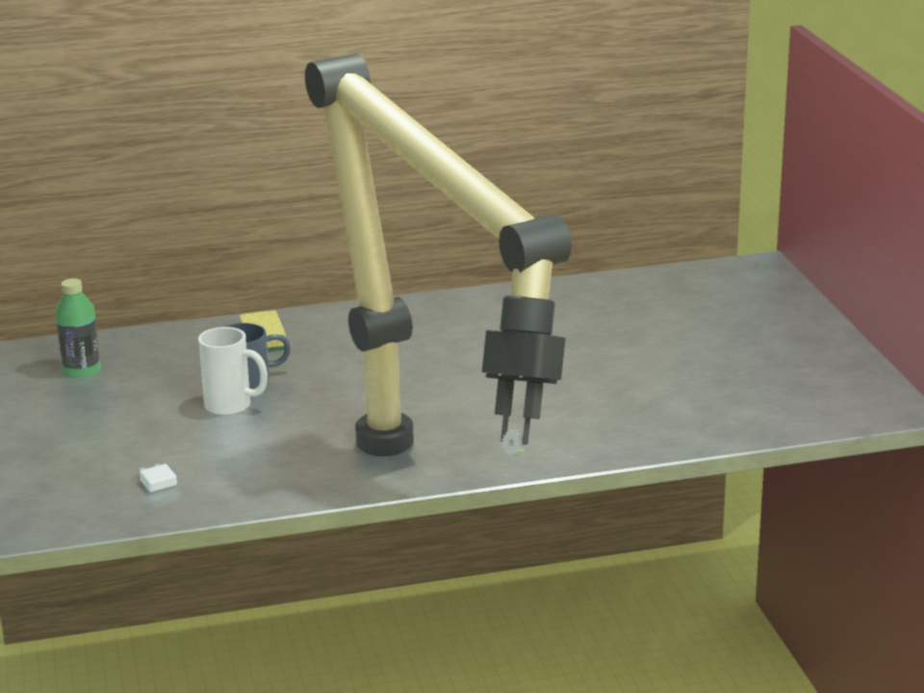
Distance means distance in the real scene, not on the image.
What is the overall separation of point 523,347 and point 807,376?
722 millimetres

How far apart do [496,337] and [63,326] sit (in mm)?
846

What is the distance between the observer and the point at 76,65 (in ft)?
10.549

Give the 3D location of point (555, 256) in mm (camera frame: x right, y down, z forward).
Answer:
(119, -114, 2442)

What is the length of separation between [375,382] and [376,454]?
0.359ft

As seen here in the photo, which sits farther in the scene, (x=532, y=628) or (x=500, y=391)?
(x=532, y=628)

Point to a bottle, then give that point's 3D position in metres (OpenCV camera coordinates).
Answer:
[77, 332], at (-0.595, -0.022, 2.978)

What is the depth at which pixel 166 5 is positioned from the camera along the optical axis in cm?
320.8

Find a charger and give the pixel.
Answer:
(158, 477)

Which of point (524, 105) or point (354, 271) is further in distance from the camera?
point (524, 105)

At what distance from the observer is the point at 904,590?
10.049ft

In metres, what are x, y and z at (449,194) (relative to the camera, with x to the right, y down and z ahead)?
(-0.017, -0.198, 2.516)

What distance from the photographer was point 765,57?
6807mm

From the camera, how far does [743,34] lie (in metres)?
3.481

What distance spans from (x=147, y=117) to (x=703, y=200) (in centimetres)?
104.8

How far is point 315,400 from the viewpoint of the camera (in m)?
2.929

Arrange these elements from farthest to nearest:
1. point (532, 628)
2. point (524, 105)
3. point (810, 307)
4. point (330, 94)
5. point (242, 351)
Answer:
point (532, 628)
point (524, 105)
point (810, 307)
point (242, 351)
point (330, 94)

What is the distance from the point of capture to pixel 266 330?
9.749 feet

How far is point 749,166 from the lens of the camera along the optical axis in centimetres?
584.9
